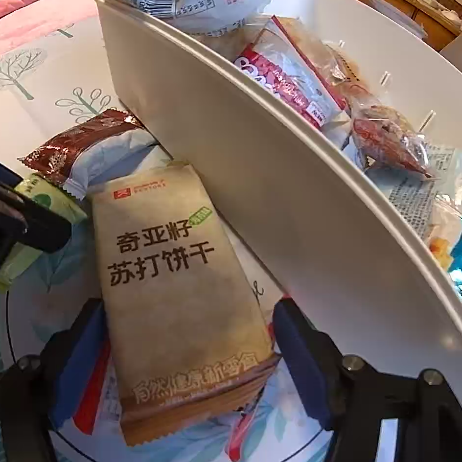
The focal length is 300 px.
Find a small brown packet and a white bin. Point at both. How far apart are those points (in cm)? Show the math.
Small brown packet: pixel (190, 338), depth ≈ 10.9 cm
White bin: pixel (336, 245), depth ≈ 9.3 cm
Offset across the image ≈ 6.2 cm
Depth offset = 10.9 - 9.3 = 1.6 cm
Total distance = √(offset across the image² + depth offset²) = √(6.2² + 1.6²) = 6.4 cm
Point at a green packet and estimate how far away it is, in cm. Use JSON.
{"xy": [35, 188], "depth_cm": 15.1}
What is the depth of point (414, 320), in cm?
7.2
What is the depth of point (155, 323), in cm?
11.4
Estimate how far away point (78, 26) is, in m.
0.31
